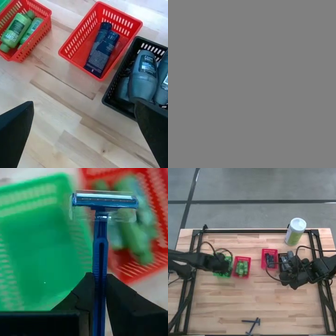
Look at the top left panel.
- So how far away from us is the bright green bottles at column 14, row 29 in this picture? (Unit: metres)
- 0.349m
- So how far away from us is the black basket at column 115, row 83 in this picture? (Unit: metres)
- 0.310m
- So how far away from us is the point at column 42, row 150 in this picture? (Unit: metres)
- 0.322m
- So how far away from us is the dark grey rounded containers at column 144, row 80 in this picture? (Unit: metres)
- 0.251m
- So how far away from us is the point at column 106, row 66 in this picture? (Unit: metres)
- 0.346m
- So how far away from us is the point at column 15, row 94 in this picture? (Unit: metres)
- 0.359m
